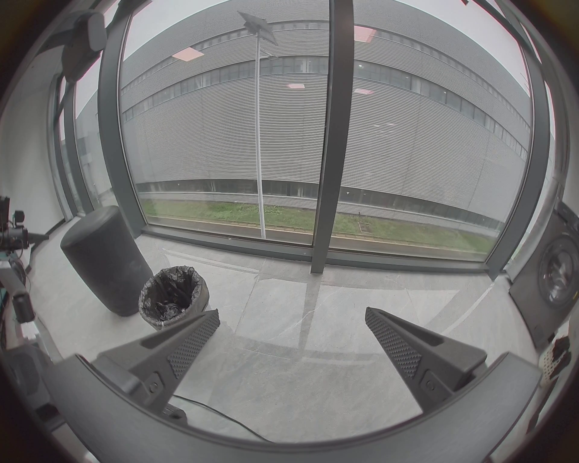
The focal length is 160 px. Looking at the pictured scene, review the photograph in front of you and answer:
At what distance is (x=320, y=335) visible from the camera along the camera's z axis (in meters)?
0.531

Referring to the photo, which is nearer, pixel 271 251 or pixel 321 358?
pixel 321 358

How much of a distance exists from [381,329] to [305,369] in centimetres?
54.3

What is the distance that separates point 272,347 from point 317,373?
0.605 feet

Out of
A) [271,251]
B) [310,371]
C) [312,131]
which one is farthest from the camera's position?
[271,251]

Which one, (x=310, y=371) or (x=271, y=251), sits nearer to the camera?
(x=310, y=371)

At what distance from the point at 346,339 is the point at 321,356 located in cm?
12.2

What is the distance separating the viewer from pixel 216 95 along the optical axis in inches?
21.07

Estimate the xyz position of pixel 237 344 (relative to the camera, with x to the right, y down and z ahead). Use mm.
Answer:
(-193, 418, 492)

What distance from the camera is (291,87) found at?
0.494 meters

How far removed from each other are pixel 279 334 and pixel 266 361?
112 millimetres

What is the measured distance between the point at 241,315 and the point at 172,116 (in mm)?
1072

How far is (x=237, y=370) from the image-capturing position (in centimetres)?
41.2

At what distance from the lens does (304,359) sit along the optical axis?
455mm

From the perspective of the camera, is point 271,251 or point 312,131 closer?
point 312,131

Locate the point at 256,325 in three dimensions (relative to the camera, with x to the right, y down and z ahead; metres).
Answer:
(-0.128, 0.370, 0.561)

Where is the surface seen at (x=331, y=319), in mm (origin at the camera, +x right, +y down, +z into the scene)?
(176, 360, 585)

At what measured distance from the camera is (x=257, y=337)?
1.707 ft

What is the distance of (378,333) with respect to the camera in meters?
0.075

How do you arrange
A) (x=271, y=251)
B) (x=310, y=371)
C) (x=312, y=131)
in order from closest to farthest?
(x=310, y=371)
(x=312, y=131)
(x=271, y=251)

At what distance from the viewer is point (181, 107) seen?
0.573m

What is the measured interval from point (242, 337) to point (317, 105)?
0.963 meters

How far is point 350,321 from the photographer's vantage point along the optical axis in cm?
57.2
